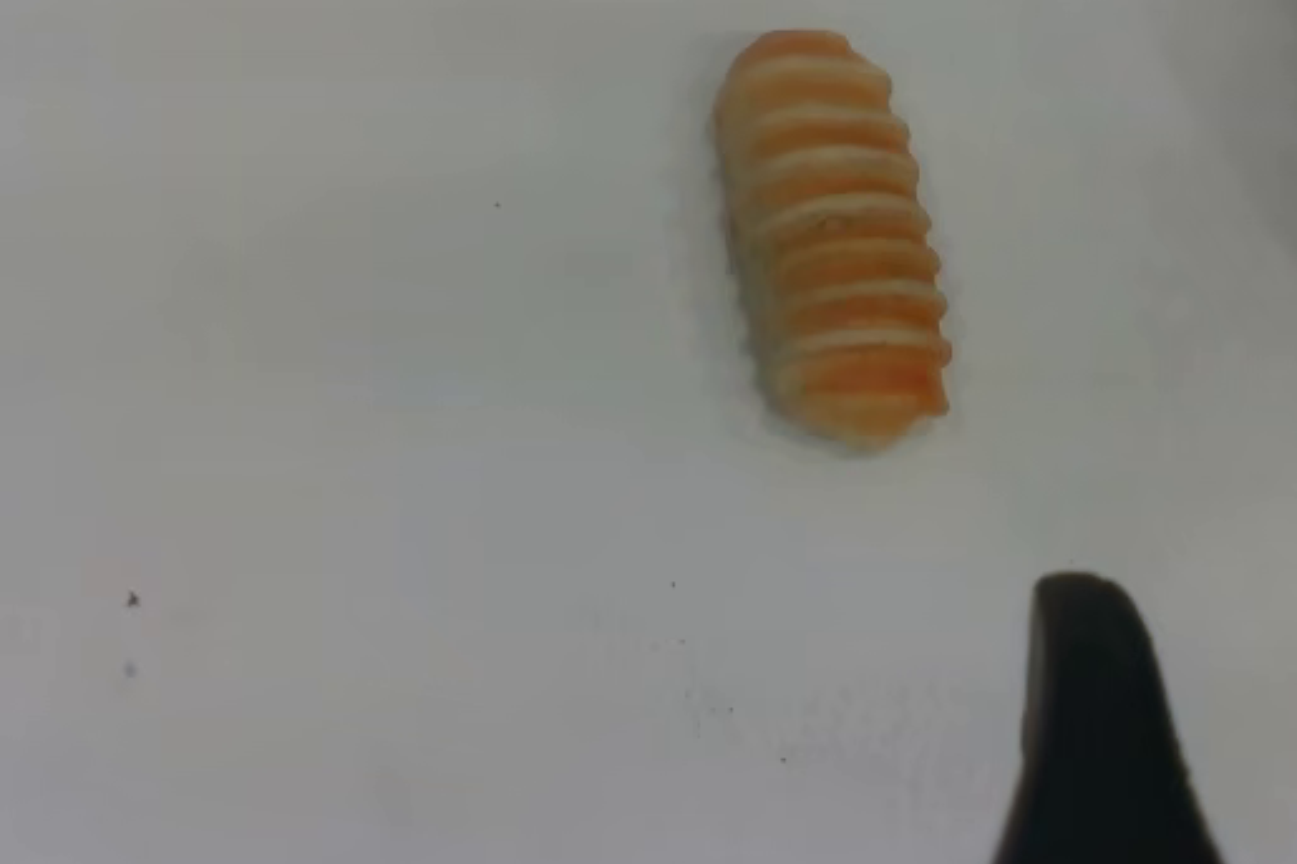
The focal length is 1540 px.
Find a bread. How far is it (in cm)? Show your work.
Position in the image: (819, 175)
Edges: (735, 259), (927, 218)
Size in the image = √((927 - 735)² + (259 - 218)²) = 196 px
True size ≈ 6.4 cm
Depth = focal length · true size / size in the image = 1540 · 6.4 / 196 = 50.3 cm
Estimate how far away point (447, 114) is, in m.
0.524
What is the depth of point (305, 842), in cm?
42.7
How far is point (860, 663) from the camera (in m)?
0.473
